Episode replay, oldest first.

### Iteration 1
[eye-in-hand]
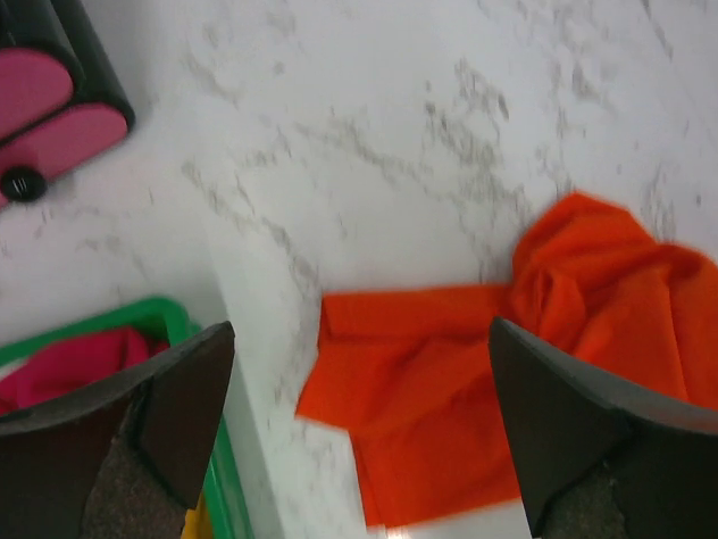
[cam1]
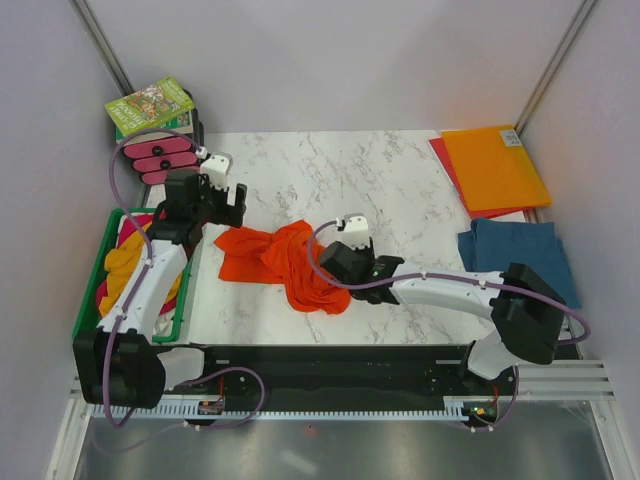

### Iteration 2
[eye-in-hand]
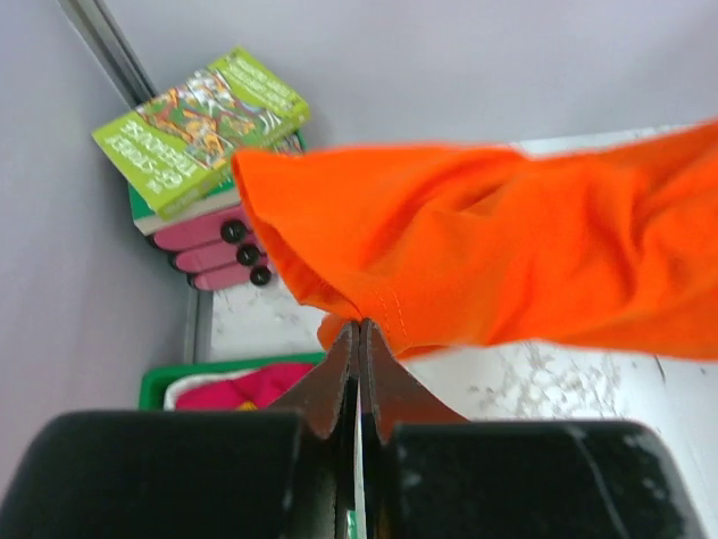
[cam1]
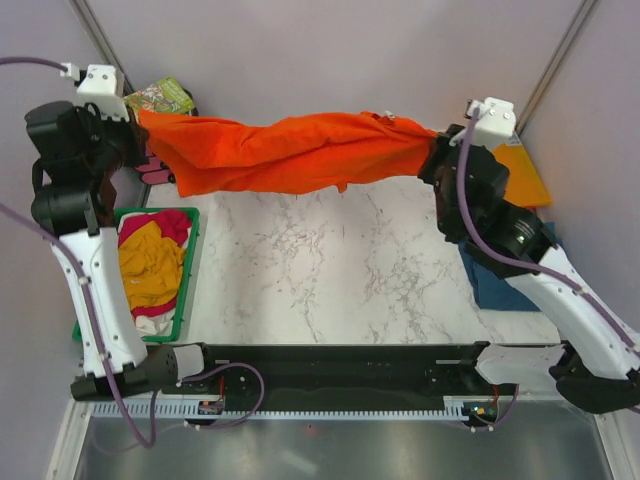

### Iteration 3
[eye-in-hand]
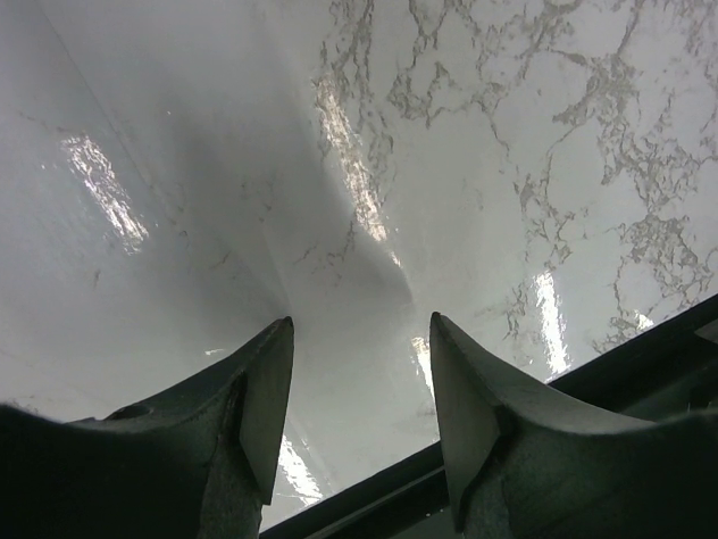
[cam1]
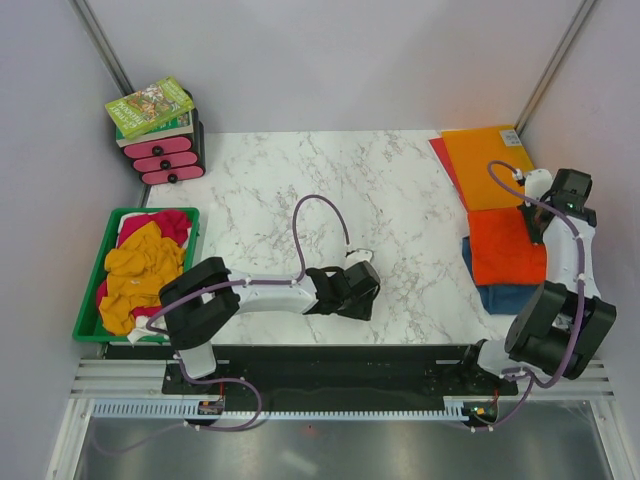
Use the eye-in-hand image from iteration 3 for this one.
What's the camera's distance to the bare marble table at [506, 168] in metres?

The photo places the bare marble table at [506, 168] at a depth of 0.153m.

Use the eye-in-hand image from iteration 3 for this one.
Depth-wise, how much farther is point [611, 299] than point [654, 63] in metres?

The front-to-back separation from point [654, 63] back to point [611, 299] is 0.036m.

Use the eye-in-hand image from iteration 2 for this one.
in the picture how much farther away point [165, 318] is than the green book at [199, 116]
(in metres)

Compared with the green book at [199, 116], point [165, 318] is farther from the lens by 0.125m.

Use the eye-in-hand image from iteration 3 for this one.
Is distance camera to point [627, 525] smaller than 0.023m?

no

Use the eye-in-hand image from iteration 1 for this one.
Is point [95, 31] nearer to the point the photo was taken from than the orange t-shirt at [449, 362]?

no

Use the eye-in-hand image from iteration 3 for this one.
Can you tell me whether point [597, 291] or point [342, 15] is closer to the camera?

Comparing point [597, 291] and point [342, 15], the smaller distance from the camera belongs to point [342, 15].

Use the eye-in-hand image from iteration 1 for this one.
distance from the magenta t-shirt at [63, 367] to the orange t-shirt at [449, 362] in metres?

The straight-line distance between the magenta t-shirt at [63, 367] and the orange t-shirt at [449, 362] is 0.239m.

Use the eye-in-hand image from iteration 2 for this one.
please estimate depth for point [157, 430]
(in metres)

Measured from the camera, point [157, 430] is 0.033m away.

